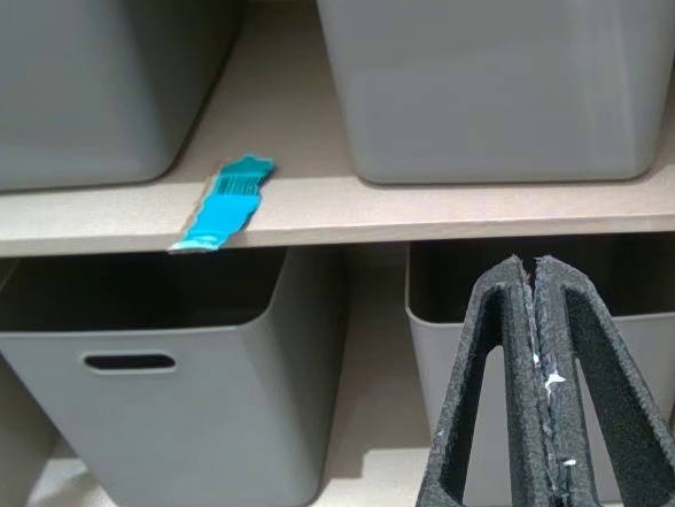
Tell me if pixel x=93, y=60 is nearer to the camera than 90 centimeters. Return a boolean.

True

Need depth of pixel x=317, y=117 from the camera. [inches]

~27.0 inches.

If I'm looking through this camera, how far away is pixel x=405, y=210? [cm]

~57.1 centimeters.

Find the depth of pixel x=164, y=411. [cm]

~74.9 centimeters.

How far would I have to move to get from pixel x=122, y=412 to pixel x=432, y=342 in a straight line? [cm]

~31.9 centimeters.

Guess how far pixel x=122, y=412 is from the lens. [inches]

~29.8 inches.

